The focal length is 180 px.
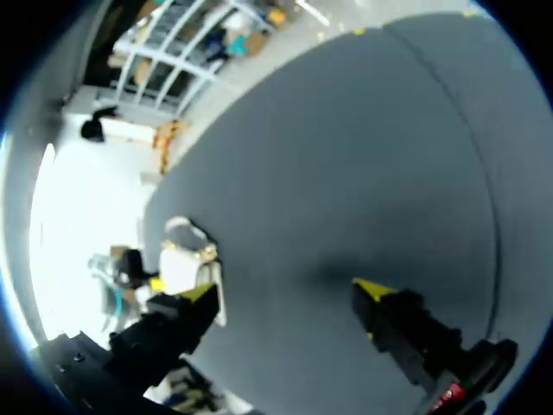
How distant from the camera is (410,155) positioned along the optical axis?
0.463ft

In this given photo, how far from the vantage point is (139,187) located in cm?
189.7

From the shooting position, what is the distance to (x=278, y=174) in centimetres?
23.8

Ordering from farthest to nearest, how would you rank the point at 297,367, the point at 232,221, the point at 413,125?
the point at 232,221 > the point at 297,367 > the point at 413,125

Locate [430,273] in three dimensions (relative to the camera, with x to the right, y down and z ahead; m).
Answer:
(0.134, 0.054, 0.123)

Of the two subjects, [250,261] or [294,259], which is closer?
[294,259]

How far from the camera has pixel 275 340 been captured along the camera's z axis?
22.1 cm

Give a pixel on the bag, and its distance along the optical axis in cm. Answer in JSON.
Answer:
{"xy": [184, 264], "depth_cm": 30.0}

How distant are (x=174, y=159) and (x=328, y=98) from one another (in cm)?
319.7

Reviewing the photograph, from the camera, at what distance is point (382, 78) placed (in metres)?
0.152

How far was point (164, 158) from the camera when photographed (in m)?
2.629

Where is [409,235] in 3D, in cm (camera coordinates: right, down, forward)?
(11.4, 1.9, 14.1)

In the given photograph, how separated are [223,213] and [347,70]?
298 mm

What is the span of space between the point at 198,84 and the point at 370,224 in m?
3.296

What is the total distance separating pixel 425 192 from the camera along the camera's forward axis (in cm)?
13.2

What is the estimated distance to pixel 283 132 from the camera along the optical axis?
23.8 cm

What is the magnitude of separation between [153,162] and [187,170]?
9.493 ft

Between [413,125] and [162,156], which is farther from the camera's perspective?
[162,156]
